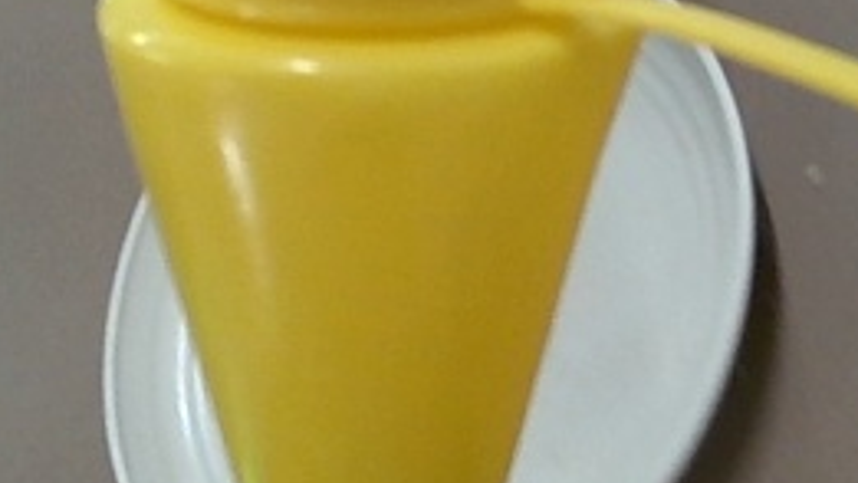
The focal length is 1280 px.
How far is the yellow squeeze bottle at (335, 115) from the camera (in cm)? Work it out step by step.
Actual size ≈ 3.9 cm
Edge pixels: (114, 72), (594, 167)
Size in the image = √((594 - 114)² + (167 - 72)²) = 489 px
Distance from the camera = focal length × actual size / size in the image = 1280 × 3.9 / 489 = 10.2 cm
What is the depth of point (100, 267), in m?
0.422
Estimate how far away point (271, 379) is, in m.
0.104
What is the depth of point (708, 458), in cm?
29.0
